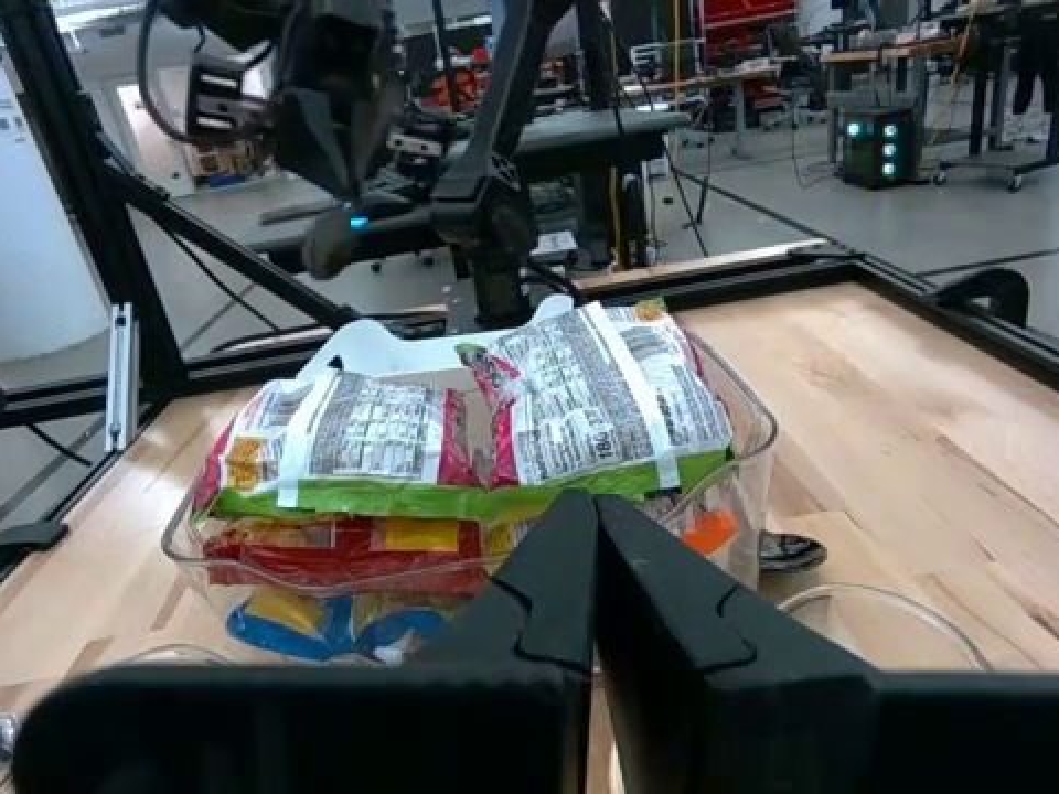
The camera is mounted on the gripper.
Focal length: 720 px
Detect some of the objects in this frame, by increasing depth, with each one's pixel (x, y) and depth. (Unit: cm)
clear plastic container: [722, 517], 28.9 cm
snack bag: [329, 442], 29.0 cm
snack bag: [362, 554], 29.6 cm
snack bag: [594, 398], 30.1 cm
snack bag: [373, 627], 30.2 cm
clear glass bowl: [885, 629], 32.3 cm
black computer tower: [881, 146], 457.3 cm
gray office chair: [801, 80], 497.7 cm

